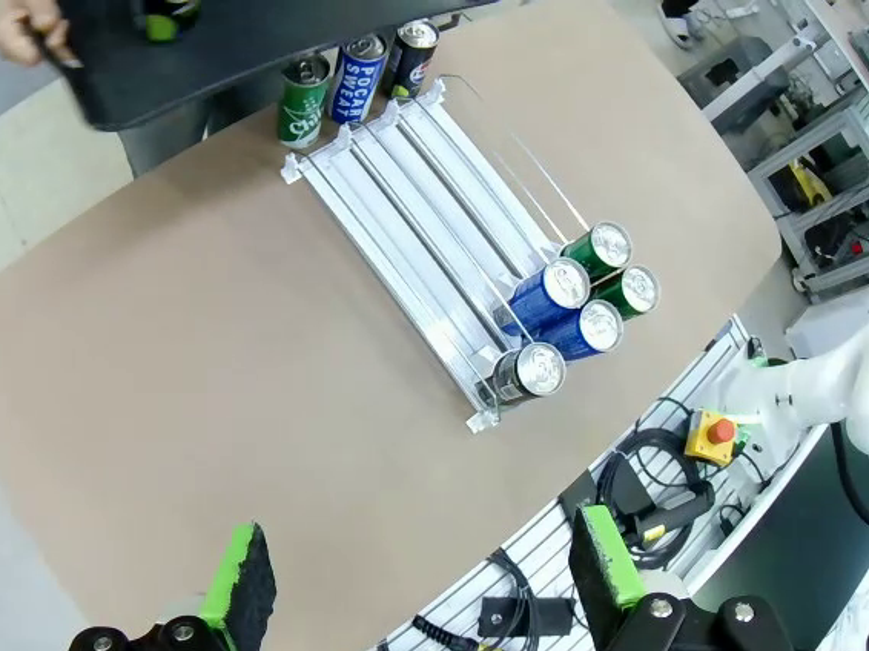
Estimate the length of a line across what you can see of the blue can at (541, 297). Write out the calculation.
Real span ≈ 5.0 cm
Endpoints: (529, 278), (556, 319)
Span in the image = √((556 - 529)² + (319 - 278)²) = 49 px
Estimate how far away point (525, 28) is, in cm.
73.5
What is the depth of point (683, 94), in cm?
79.6
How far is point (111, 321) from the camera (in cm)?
56.3
